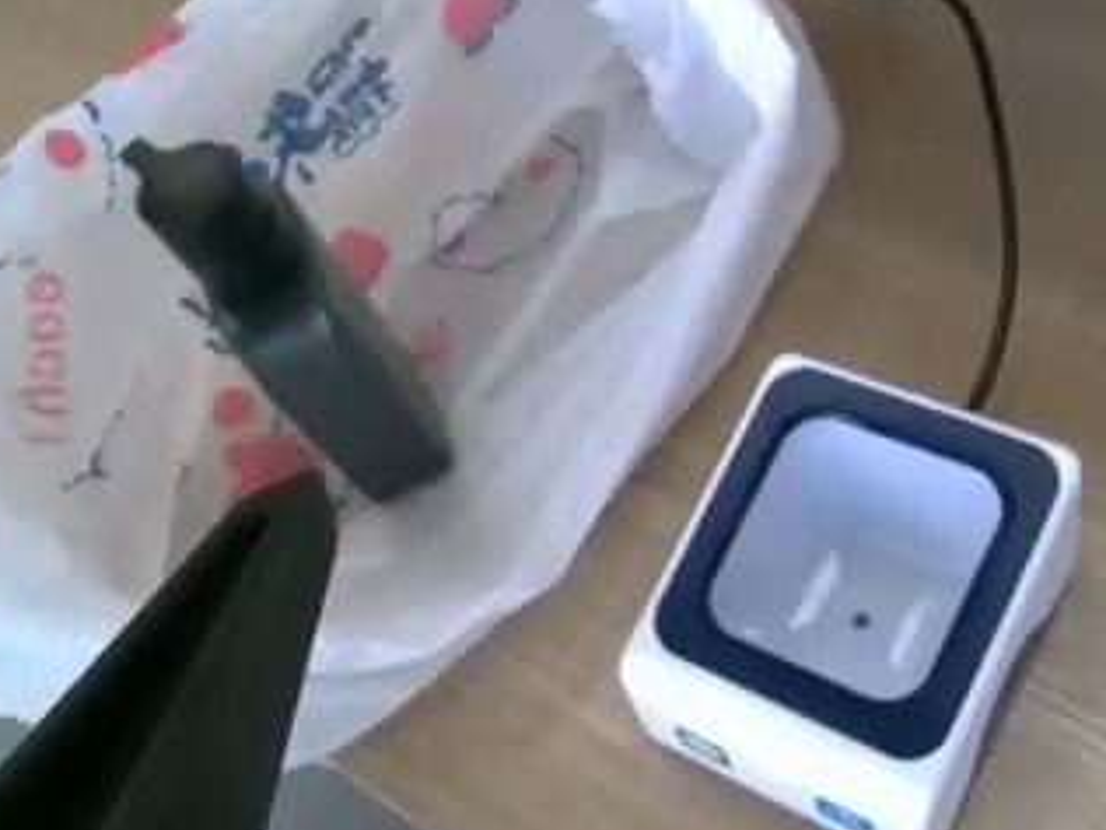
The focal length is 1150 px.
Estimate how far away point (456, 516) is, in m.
0.394
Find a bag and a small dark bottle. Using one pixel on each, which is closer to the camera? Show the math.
Bag: pixel (530, 103), depth ≈ 46.5 cm
Small dark bottle: pixel (320, 351), depth ≈ 35.3 cm
Compare the depths: 35.3 < 46.5
Closer: small dark bottle
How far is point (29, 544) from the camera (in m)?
0.377
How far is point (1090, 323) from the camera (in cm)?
40.7
